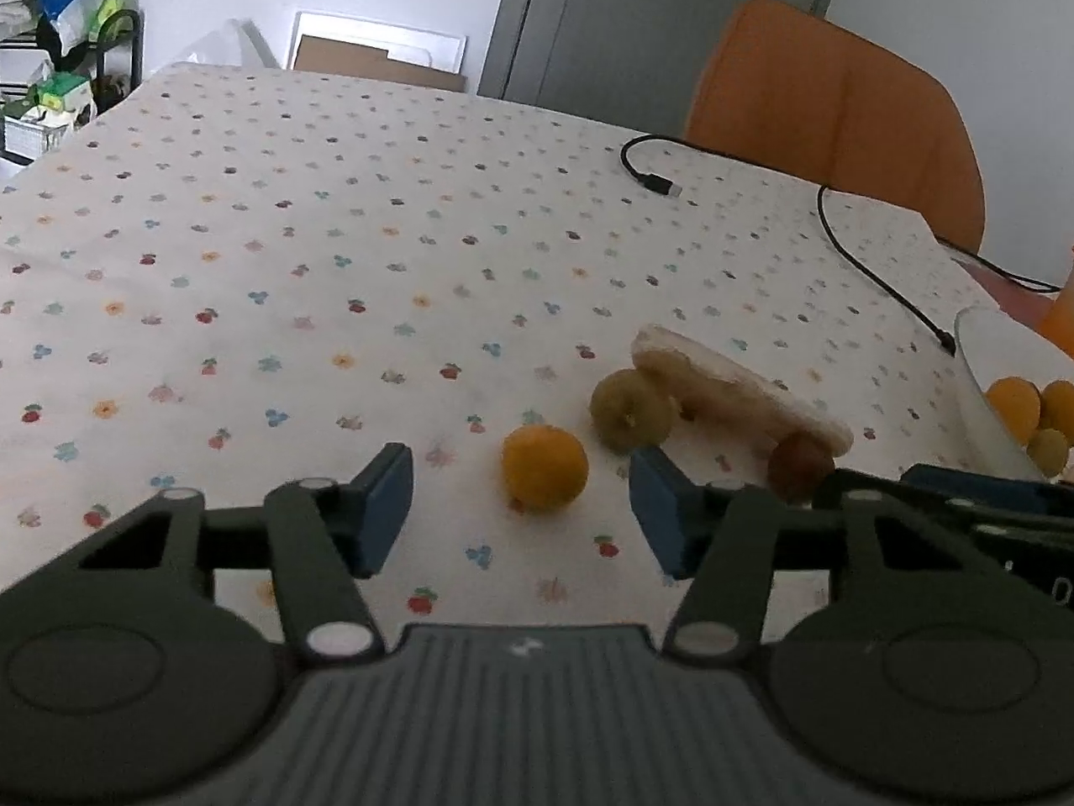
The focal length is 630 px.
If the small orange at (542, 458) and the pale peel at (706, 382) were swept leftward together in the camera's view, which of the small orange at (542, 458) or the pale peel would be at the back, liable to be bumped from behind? the pale peel
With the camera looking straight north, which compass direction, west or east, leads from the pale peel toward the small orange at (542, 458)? west
